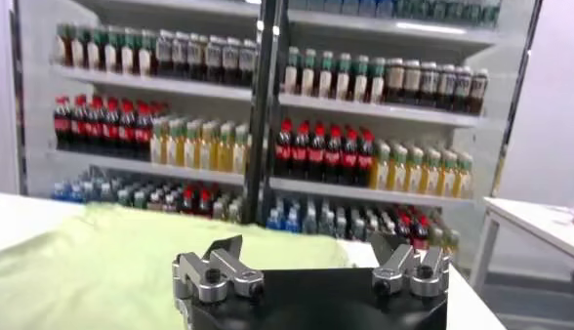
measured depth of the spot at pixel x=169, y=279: 38.9 centimetres
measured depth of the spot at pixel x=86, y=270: 38.9 centimetres
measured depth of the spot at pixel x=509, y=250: 193.7 centimetres
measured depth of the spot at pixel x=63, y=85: 143.3 centimetres
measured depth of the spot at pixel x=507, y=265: 194.5 centimetres
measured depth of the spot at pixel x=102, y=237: 45.3 centimetres
